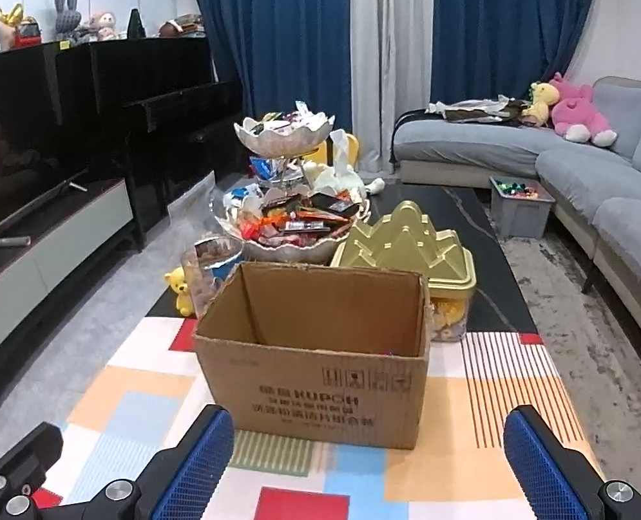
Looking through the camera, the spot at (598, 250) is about 1182 millimetres away.
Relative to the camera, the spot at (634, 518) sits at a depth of 53 millimetres.
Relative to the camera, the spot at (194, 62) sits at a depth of 2522 millimetres.
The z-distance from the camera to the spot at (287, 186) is 1099 millimetres.
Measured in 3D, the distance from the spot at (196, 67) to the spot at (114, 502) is 3033 millimetres.
